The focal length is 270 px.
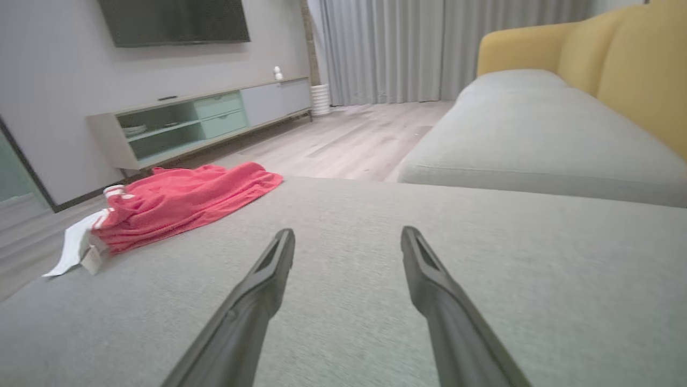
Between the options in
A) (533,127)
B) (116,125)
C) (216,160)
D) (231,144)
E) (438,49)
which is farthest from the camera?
(438,49)

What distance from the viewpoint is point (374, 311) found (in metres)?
0.210

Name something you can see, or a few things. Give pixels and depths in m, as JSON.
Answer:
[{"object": "low TV cabinet", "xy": [203, 121], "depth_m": 2.030}, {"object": "garment", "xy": [182, 207], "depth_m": 0.378}]

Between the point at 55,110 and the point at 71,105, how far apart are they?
0.316 feet

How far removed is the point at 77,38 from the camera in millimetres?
1537

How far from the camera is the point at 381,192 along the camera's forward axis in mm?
403

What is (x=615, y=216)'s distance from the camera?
27.8cm

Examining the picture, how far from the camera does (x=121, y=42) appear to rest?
5.572 feet

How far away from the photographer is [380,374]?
17.0cm

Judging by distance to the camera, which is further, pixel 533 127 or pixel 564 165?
pixel 533 127

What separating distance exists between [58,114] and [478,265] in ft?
7.738

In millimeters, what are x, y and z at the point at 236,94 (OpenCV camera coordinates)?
(-904, -1021, 2222)

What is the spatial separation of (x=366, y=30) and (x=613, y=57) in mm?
3065

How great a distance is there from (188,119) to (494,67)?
8.580 ft

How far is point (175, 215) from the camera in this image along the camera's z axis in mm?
374

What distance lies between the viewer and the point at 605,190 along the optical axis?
1.496 ft

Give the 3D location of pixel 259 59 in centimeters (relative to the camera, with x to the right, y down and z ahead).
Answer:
(-90.1, -165.7, 279.8)

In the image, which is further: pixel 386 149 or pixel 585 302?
pixel 386 149
